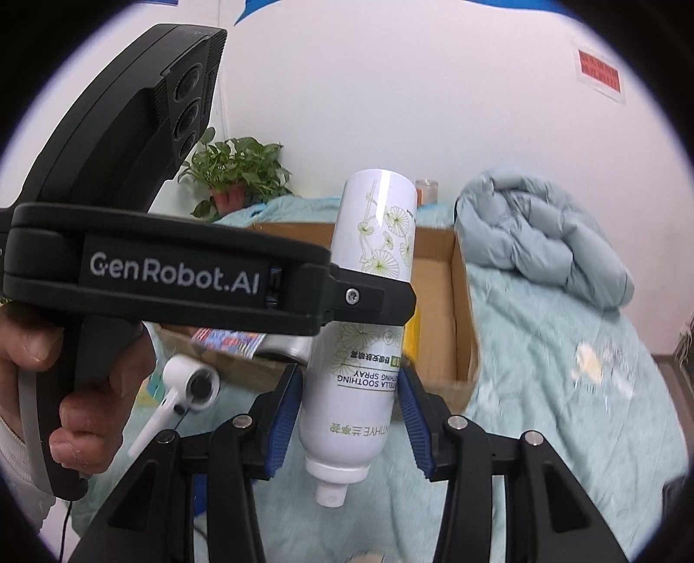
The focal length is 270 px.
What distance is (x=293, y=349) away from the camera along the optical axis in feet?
0.794

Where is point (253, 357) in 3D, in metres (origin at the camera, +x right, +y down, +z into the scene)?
(-0.101, 0.062, 0.255)

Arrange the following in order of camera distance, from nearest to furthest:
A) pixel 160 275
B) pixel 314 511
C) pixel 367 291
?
pixel 160 275 → pixel 367 291 → pixel 314 511

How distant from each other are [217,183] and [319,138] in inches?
16.93

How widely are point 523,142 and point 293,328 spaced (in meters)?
1.096

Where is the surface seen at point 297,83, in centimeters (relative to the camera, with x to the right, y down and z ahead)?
(-21.4, -84.0, 77.4)

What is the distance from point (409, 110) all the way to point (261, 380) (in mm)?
969

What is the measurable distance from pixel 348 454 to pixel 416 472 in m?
0.161

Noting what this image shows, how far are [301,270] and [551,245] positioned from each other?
1.809 ft

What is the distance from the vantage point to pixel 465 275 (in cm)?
34.1

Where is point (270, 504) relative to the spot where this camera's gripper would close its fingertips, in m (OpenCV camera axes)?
(-0.076, 0.154, 0.052)

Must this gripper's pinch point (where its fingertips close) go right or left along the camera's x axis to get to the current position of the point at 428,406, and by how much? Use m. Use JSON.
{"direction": "right", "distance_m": 0.025}

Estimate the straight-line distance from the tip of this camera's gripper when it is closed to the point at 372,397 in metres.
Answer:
0.028

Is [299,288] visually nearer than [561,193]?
Yes

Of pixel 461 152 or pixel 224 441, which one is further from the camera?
pixel 461 152

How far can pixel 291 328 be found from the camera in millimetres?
61

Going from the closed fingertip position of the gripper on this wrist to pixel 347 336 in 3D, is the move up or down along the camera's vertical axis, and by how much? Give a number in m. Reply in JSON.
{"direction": "up", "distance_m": 0.021}

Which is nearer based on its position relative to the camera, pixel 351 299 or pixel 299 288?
pixel 299 288

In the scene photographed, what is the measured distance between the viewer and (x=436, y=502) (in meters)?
0.176

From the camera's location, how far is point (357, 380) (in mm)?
103

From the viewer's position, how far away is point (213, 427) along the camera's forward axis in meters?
0.251

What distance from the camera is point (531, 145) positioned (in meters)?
0.709

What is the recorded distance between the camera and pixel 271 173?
955 millimetres

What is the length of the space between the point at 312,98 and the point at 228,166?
0.417 metres

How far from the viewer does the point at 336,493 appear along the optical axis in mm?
96

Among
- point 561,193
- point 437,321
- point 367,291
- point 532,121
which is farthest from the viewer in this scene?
point 532,121

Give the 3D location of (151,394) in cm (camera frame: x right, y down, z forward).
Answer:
(-28.0, 13.5, 27.5)
